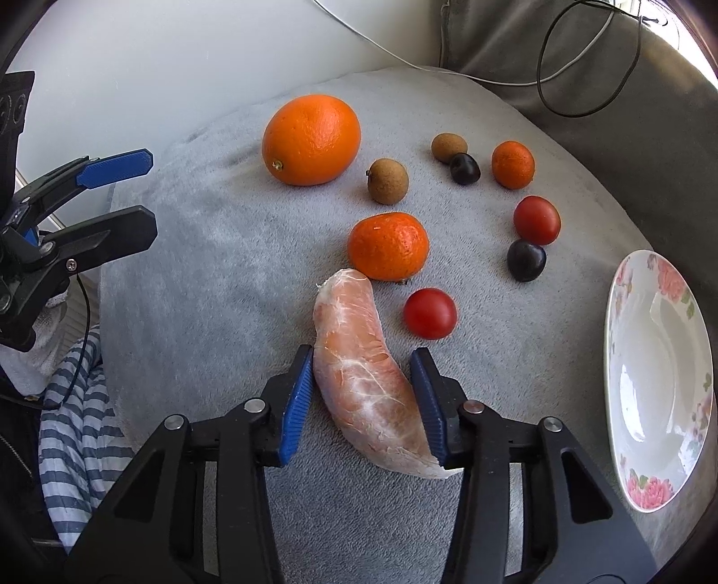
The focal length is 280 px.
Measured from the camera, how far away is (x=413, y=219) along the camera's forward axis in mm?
135

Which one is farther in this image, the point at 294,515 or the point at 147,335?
the point at 147,335

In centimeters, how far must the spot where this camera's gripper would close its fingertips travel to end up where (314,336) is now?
2.6

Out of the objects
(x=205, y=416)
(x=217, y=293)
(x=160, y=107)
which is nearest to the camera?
(x=205, y=416)

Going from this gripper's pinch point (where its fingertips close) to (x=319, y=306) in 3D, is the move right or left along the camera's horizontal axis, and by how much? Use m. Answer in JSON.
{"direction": "left", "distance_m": 0.020}

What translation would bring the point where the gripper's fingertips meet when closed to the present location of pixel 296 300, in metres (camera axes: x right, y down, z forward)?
(-0.035, -0.028, 0.013)

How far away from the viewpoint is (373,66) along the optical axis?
0.961 feet

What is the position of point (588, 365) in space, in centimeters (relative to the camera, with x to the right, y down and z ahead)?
(13.4, 4.8, 11.7)

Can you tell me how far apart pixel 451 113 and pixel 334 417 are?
27.7cm

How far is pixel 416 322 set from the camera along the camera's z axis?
0.124 meters

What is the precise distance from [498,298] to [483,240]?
0.040 meters

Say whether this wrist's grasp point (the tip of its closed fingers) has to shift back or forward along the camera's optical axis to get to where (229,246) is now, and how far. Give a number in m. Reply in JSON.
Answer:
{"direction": "forward", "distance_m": 0.030}

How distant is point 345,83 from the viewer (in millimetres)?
269

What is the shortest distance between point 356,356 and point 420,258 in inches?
2.21

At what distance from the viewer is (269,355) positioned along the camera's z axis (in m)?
0.128

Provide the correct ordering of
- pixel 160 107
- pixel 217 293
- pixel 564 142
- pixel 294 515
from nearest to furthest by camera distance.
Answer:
1. pixel 294 515
2. pixel 217 293
3. pixel 160 107
4. pixel 564 142

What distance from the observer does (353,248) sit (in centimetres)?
13.7

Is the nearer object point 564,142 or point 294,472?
point 294,472

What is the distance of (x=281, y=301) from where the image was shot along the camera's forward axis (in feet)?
0.465

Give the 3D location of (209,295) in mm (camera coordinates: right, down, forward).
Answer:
(-87, 7, 143)

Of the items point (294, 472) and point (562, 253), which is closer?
point (294, 472)

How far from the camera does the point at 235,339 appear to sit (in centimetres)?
13.1

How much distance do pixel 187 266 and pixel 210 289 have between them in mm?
29

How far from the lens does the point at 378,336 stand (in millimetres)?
117

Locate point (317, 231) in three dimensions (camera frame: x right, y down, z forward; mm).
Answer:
(-26, -31, 163)

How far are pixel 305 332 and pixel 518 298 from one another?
119 millimetres

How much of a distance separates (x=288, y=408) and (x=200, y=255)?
0.127 metres
